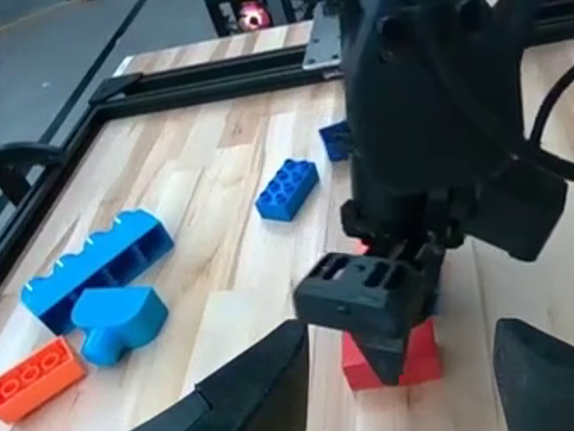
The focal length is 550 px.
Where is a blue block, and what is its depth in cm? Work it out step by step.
Pixel: (124, 248)
Opposite edges: (36, 316), (156, 219)
Span in pixels = √((156 - 36)² + (316 - 219)²) = 154 px
Physical span ≈ 12.5 cm
Distance from the camera = focal length × physical span / span in pixels = 550 × 12.5 / 154 = 44.6 cm
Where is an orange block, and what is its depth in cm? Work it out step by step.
Pixel: (33, 382)
Opposite edges: (20, 363), (46, 402)
Span in pixels = √((46 - 20)² + (402 - 363)²) = 47 px
Physical span ≈ 3.7 cm
Distance from the camera = focal length × physical span / span in pixels = 550 × 3.7 / 47 = 43.3 cm
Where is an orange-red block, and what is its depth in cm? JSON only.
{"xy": [422, 370], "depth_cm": 35.5}
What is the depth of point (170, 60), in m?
0.81
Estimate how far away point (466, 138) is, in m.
0.19
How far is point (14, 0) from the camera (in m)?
4.25
